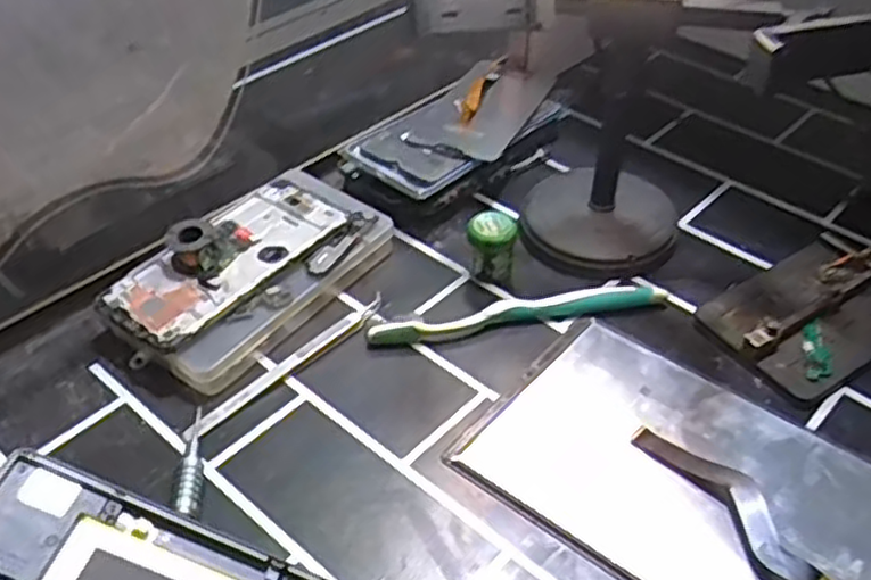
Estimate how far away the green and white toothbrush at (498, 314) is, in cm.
50.3
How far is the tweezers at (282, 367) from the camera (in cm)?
47.6
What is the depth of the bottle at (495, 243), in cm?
52.2
